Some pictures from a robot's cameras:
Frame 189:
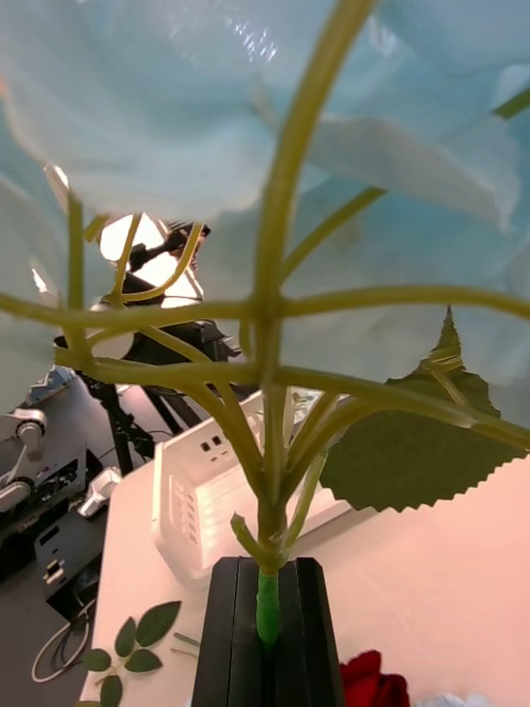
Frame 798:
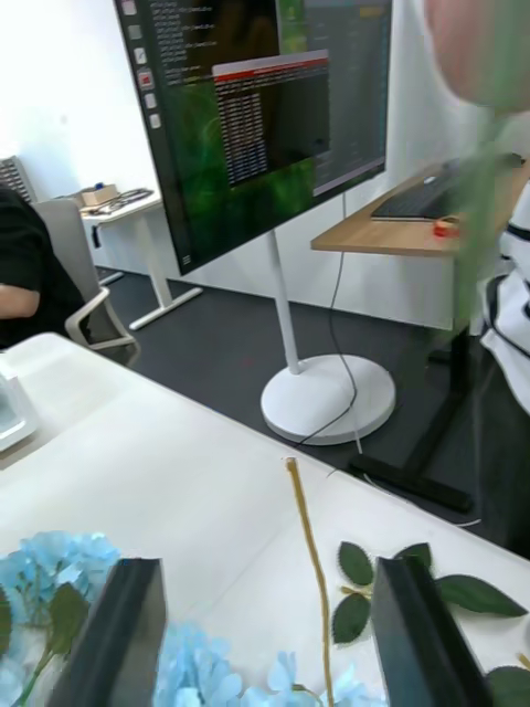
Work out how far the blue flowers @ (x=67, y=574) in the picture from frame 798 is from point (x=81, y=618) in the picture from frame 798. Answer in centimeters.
7 centimetres
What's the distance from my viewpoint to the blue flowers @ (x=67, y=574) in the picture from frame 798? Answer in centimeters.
39 centimetres
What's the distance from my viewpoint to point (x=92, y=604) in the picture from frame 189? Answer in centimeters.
180 centimetres
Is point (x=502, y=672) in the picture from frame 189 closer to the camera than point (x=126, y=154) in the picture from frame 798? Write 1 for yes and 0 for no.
1
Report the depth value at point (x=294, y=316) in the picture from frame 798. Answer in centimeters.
246 centimetres
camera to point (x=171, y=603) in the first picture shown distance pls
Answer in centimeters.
66 centimetres
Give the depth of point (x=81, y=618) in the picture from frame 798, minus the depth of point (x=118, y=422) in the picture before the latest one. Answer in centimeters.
-85 centimetres
